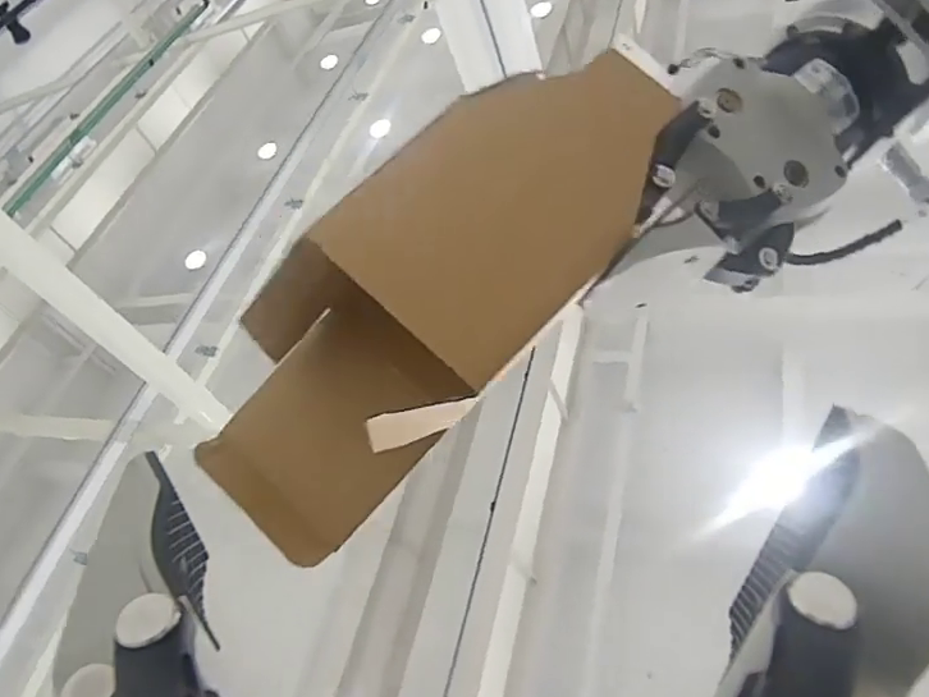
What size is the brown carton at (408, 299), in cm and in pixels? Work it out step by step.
Physical size ≈ 23.1 cm
Edge pixels: (227, 491), (632, 63)
Size in pixels = √((632 − 227)² + (491 − 63)²) = 589 px
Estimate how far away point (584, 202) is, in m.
0.217
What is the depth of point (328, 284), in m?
0.217
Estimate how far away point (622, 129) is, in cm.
22.8
